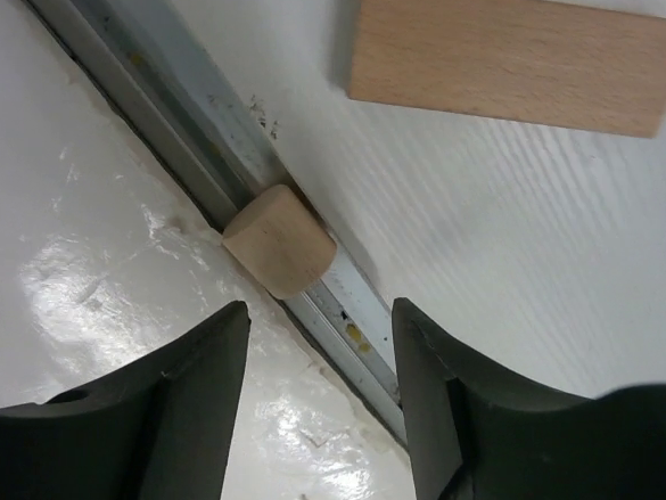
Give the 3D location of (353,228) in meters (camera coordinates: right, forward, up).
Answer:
(0.007, 0.154, 0.007)

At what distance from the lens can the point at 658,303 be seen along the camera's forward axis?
171 millimetres

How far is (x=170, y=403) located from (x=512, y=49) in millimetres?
115

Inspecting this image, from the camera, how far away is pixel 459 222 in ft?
0.503

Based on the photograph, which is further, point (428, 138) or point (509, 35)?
point (428, 138)

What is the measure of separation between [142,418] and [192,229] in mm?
88

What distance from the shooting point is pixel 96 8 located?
134 millimetres

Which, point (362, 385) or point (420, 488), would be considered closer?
point (420, 488)

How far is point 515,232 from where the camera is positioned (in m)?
0.155

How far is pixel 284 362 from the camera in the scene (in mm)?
175

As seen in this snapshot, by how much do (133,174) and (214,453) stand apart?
8.6cm

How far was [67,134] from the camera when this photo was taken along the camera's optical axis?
5.22 inches

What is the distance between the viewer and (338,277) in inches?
6.95

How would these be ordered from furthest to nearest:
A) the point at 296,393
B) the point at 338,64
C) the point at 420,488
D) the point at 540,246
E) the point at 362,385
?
the point at 362,385 > the point at 296,393 > the point at 540,246 > the point at 338,64 > the point at 420,488

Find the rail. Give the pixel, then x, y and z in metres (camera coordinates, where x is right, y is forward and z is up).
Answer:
[140,78], at (-0.062, 0.144, 0.055)

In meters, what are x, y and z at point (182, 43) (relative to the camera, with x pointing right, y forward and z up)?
(-0.046, 0.136, 0.063)

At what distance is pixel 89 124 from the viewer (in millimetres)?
132

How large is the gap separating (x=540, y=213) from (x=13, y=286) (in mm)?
184
